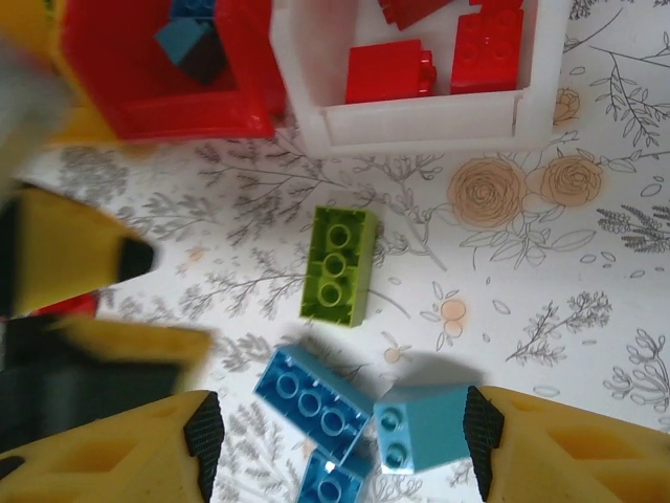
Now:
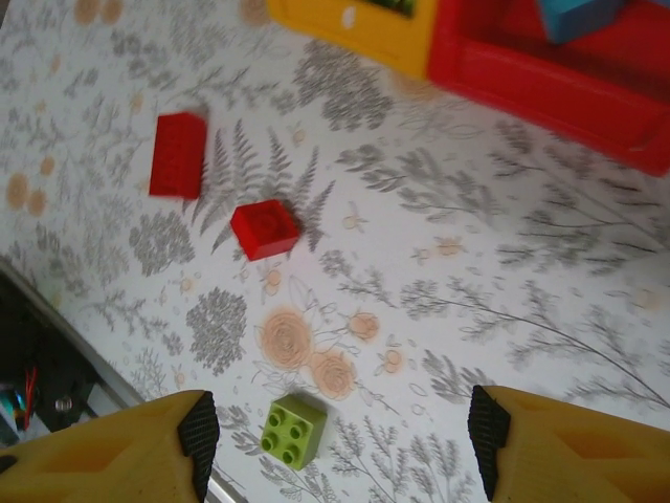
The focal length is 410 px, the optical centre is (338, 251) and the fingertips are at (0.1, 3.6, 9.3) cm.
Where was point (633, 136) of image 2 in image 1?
[254, 117]
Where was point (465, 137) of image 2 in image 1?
[180, 170]
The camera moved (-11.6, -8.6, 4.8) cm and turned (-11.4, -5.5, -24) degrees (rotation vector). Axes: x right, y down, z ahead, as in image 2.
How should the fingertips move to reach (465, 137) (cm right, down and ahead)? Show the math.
In image 1: (180, 170)
Lens distortion: small
Corrected for the turn = (180, 170) rotated by (11.4, 5.5, 24) degrees = (278, 33)
Shift in x = 278 - 465 = -187 px
Pixels from centre = 278 - 338 = -60 px
Depth = (focal length · move right - pixels from centre · move ahead) / shift = (410 · (-11.6) - (-60) · 4.8) / (-187) = (-4756 - (-288)) / (-187) = -4468 / (-187) = 23.9 cm
Right of the camera = (x - centre x) · depth / focal length = (465 - 338) · 23.9 / 410 = 7.4 cm
Down from the camera = (y - centre y) · depth / focal length = (137 - 251) · 23.9 / 410 = -6.6 cm
Offset = (right, down, depth) - fingertips = (7.4, -6.6, 23.9) - (0.1, 3.6, 9.3) = (7.3, -10.2, 14.6) cm
Would closing now pinch that exact spot? no
